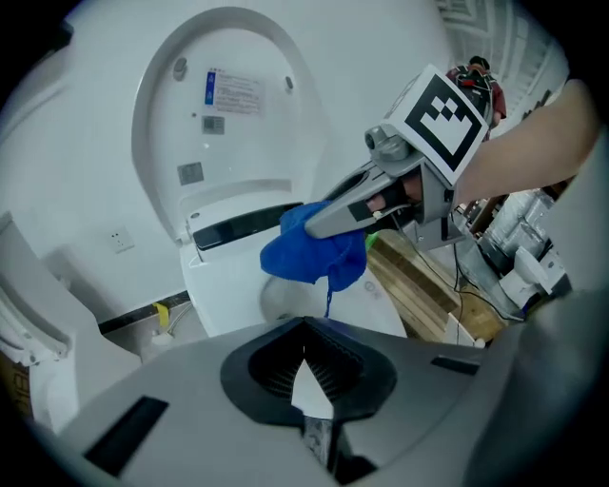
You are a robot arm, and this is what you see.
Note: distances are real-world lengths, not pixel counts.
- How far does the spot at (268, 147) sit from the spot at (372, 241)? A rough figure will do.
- Roughly 78 centimetres.
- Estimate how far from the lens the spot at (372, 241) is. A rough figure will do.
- Roughly 86 centimetres.
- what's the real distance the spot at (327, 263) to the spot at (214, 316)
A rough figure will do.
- Roughly 21 centimetres.
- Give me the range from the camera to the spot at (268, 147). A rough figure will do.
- Roughly 33 centimetres.
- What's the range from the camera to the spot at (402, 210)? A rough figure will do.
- Roughly 14 centimetres.
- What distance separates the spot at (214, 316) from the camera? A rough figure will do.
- Roughly 21 centimetres.
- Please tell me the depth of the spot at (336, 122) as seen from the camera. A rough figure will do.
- Roughly 50 centimetres.
